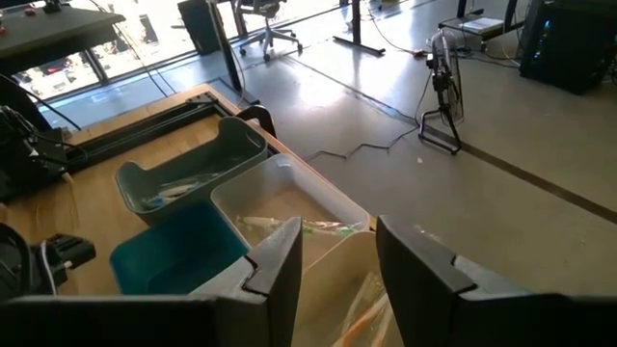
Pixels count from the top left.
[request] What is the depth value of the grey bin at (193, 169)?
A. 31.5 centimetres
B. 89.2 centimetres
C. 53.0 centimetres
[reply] C
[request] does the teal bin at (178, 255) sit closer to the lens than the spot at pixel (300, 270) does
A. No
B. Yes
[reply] A
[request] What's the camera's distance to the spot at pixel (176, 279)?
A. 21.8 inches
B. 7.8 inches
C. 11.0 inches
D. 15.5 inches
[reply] D
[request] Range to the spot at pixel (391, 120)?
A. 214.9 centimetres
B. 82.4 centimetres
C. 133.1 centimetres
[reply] A
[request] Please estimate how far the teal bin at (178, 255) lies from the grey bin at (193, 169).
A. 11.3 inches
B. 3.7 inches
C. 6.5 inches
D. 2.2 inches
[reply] C
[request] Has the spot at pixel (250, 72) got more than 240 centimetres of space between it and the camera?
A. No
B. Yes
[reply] B
